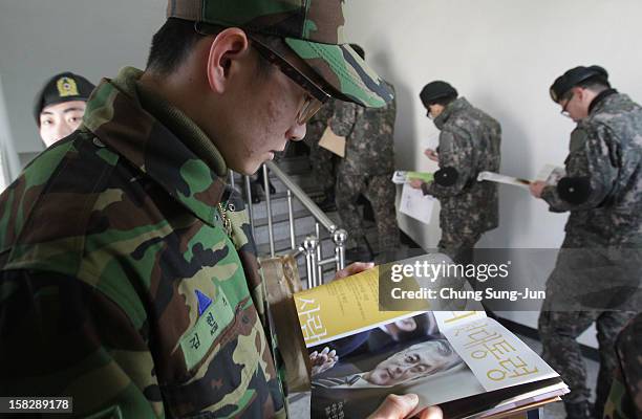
1. What's the depth of the collar of jacket near (157,142) in this frame?
0.79 m
2. Length of the soldier's eyeglasses near (298,79) (longest side)?
0.15 m
3. Before the grasp: does the collar of jacket near (157,142) fit within a 0.06 m grip aperture? Reply YES or NO.
NO
